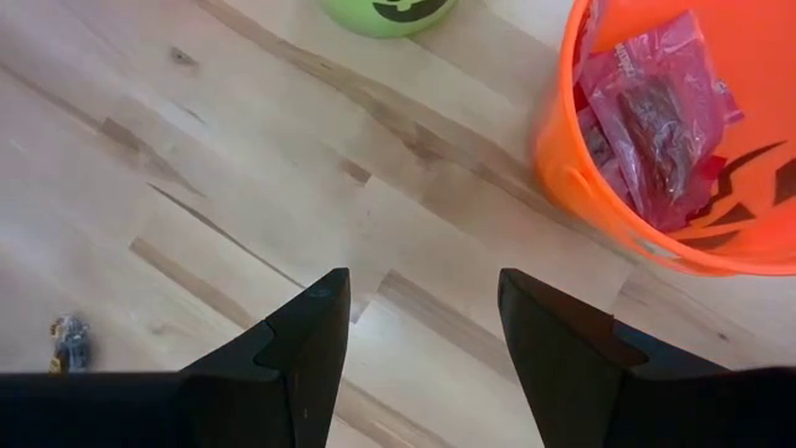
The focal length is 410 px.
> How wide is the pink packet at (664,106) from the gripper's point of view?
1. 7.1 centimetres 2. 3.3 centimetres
1.
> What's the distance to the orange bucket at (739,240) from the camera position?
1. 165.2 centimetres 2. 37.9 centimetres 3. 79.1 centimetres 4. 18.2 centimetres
4.
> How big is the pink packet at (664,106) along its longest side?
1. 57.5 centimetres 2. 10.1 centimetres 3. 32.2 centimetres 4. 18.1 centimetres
2.
